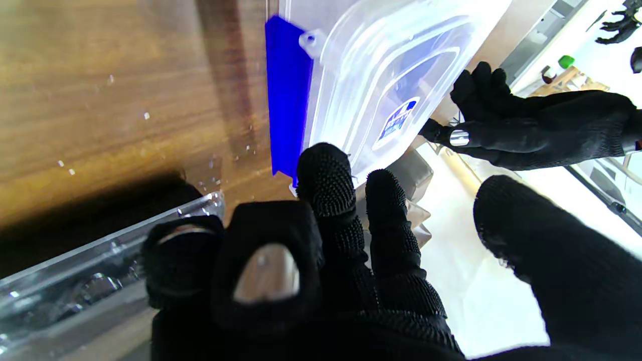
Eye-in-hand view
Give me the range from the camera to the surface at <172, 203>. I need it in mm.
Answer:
201
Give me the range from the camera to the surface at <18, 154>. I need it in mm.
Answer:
123
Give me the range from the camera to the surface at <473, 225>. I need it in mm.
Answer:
782
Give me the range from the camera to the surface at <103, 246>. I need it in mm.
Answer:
160
